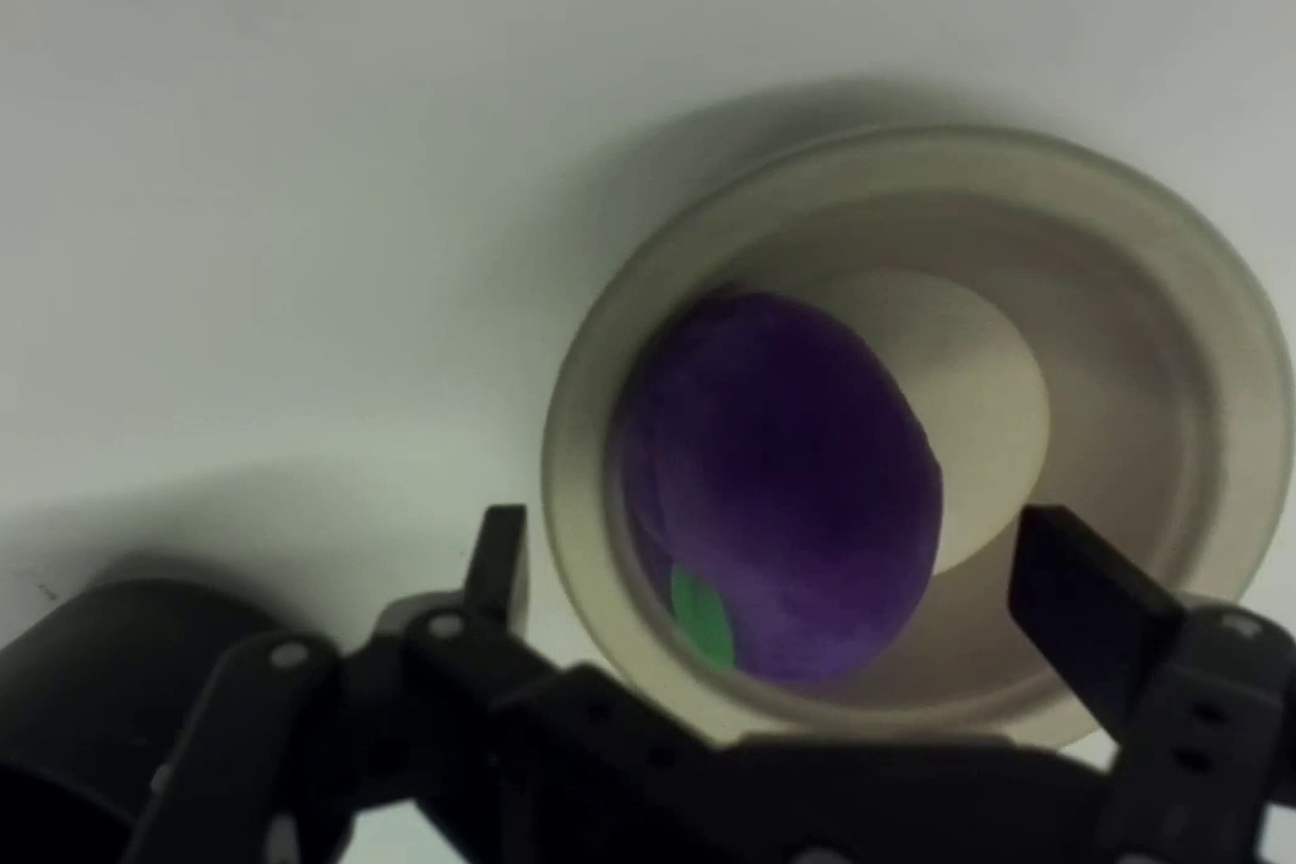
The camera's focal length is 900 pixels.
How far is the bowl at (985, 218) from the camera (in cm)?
18.1
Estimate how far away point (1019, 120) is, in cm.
20.0
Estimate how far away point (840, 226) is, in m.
0.186
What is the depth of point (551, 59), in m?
0.205
